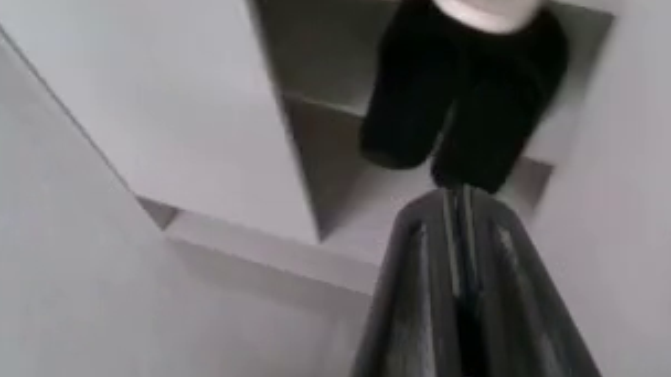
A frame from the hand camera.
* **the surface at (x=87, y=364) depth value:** 113 cm
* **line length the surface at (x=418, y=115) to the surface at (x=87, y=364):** 69 cm
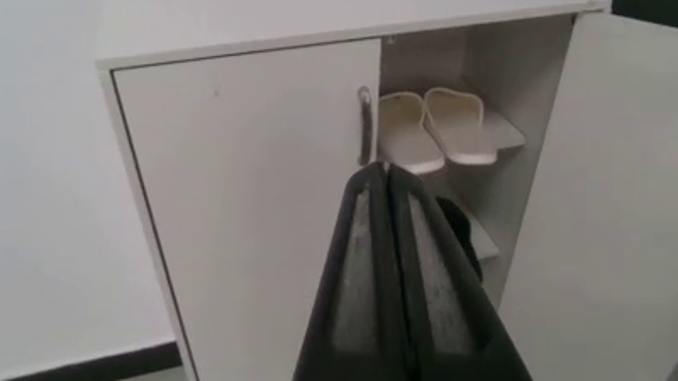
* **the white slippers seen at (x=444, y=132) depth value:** 80 cm
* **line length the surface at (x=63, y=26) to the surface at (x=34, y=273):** 45 cm
